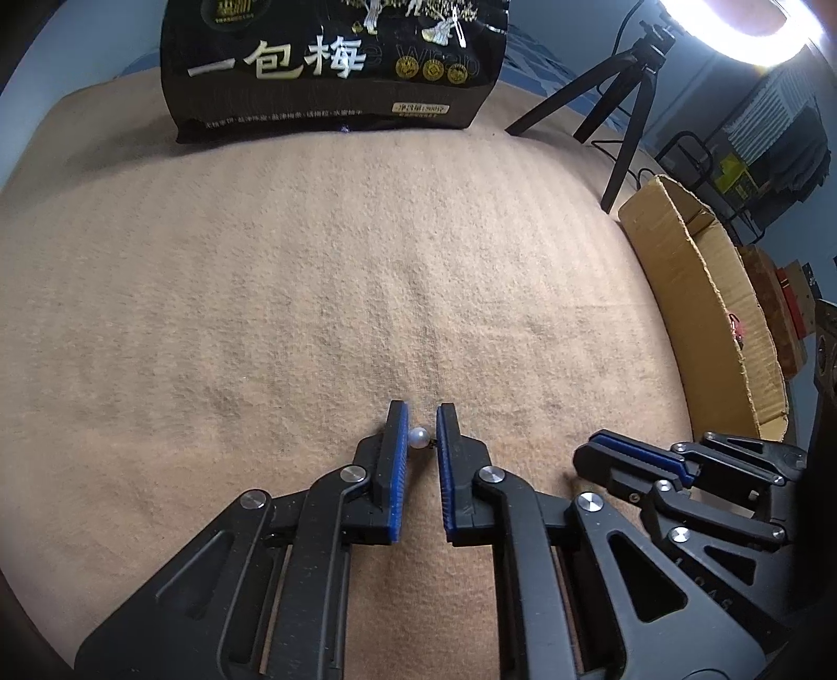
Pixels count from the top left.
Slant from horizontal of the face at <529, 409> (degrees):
0
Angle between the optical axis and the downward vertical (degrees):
27
